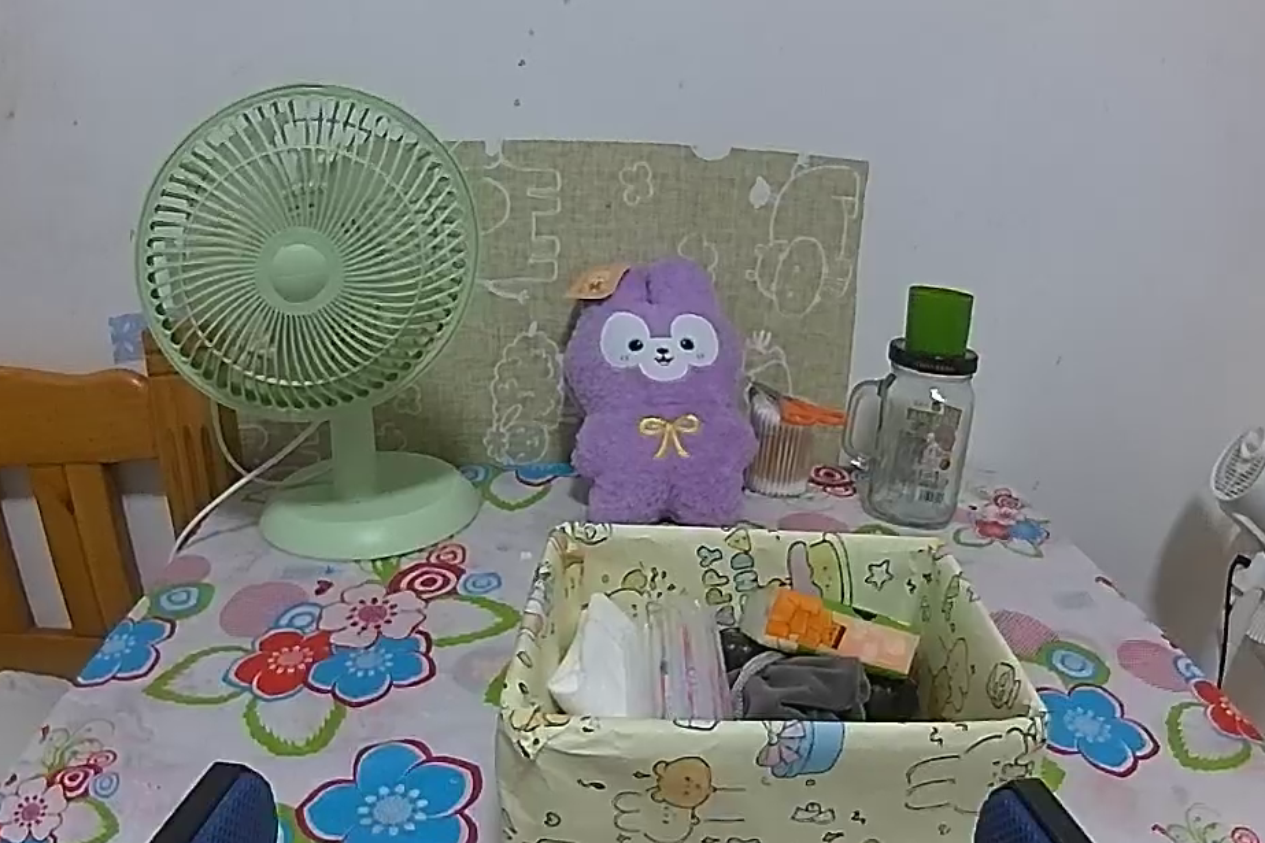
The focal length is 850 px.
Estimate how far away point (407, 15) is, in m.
0.582
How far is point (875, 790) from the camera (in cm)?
27.6
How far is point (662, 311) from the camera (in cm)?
64.7
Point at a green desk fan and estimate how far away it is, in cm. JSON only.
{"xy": [304, 255], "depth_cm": 44.2}
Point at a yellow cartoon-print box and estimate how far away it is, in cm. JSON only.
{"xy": [654, 813], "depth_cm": 28.0}
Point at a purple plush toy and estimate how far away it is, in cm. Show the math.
Position in the image: (654, 355)
Edges: (578, 400), (742, 388)
Span in the image = √((742 − 578)² + (400 − 388)²) = 164 px
Actual span ≈ 12.6 cm
Distance from the camera = focal length × actual span / span in the image = 850 × 12.6 / 164 = 65.3 cm
